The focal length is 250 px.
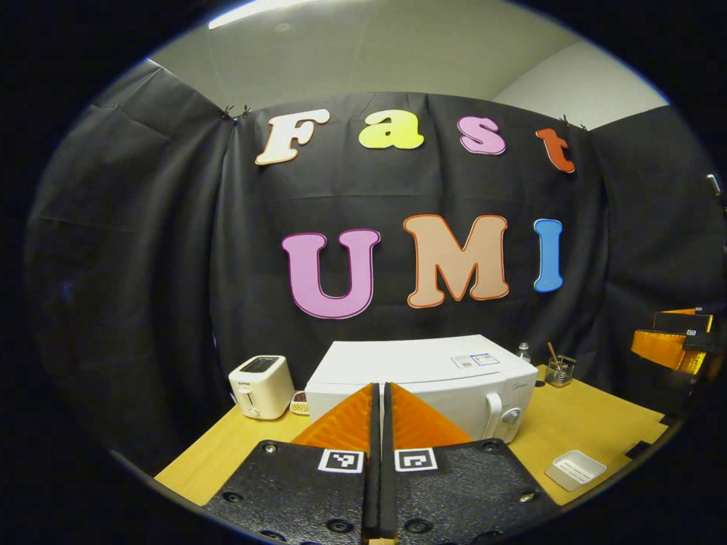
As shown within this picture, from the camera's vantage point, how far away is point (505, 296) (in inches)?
27.60

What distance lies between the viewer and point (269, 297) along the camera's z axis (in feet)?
2.426

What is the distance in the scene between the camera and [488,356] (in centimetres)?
39.9

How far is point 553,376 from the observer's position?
0.526 meters

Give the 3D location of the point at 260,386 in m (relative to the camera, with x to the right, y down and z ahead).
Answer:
(-0.257, 0.314, 0.496)

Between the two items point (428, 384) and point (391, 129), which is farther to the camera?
point (391, 129)

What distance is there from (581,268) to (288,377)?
3.793 ft

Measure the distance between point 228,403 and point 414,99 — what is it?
1540mm

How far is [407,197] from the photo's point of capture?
0.723 meters

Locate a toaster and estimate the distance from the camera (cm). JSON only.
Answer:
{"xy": [262, 386], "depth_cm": 50.0}

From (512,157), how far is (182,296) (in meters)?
1.279

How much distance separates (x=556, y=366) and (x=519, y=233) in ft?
1.728

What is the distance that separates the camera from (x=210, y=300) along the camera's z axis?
2.339 ft

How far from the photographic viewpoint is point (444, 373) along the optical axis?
0.354 metres

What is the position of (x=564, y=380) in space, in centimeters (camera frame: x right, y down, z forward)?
(62.3, 38.4, 48.6)

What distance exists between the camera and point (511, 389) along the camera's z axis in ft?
0.982

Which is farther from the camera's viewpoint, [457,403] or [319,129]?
[319,129]

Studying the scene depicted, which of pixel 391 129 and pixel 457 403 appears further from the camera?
pixel 391 129

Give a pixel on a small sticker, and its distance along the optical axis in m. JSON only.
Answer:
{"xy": [477, 359], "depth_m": 0.399}
